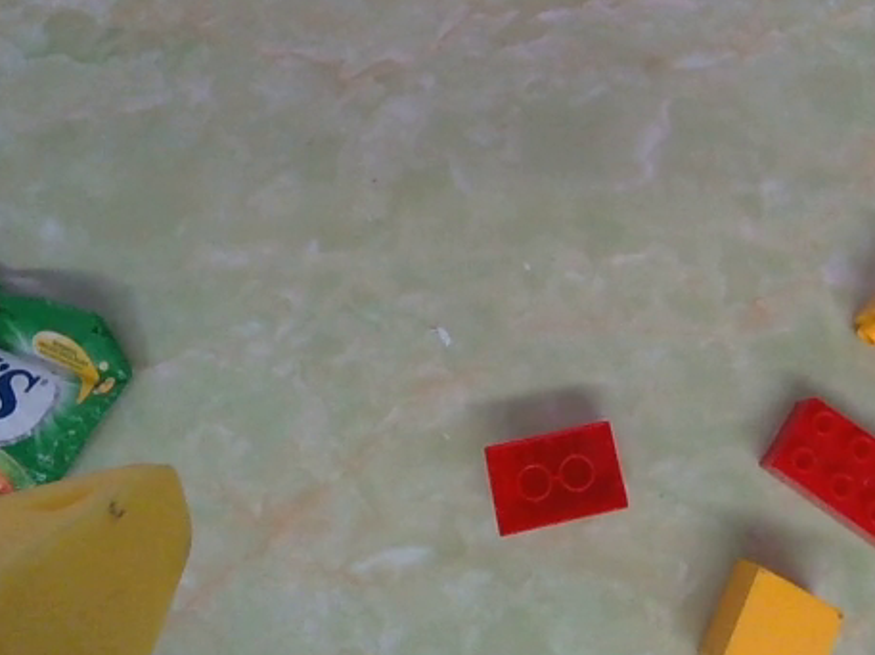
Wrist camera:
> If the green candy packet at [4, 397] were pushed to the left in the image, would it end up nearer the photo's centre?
No
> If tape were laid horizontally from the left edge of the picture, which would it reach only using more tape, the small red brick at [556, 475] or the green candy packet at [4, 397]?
The small red brick
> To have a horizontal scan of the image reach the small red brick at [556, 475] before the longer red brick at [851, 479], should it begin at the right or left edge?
Left
